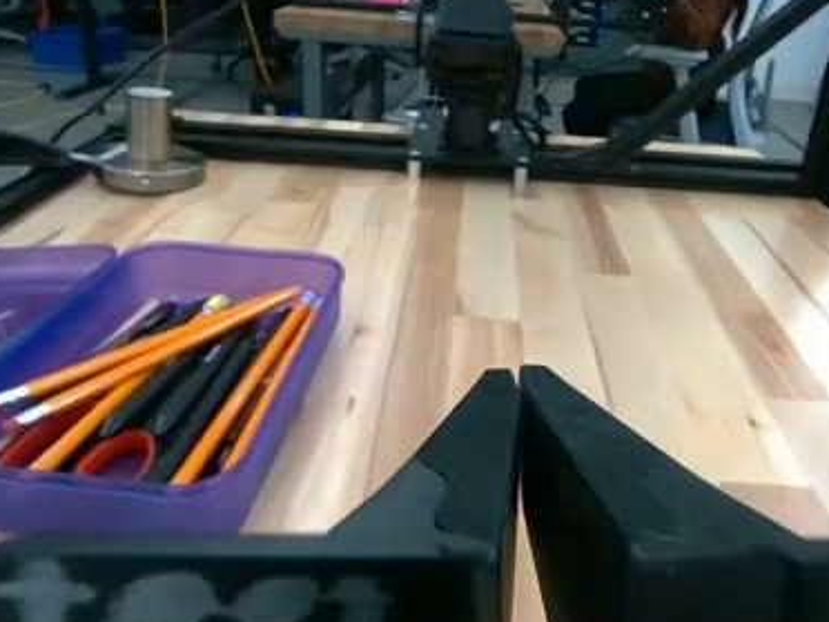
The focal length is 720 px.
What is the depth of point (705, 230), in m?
0.640
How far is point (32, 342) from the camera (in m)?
0.355
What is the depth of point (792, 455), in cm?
36.1
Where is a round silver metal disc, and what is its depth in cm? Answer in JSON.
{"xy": [152, 112], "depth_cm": 63.1}
